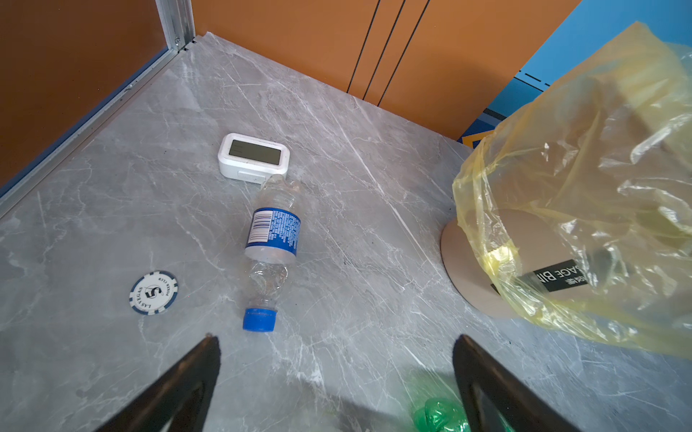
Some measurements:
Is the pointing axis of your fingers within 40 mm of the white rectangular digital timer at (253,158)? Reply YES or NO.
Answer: NO
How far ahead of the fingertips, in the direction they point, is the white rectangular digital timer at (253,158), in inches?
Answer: Approximately 10.2 in.
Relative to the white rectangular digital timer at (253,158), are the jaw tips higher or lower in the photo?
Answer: Lower.
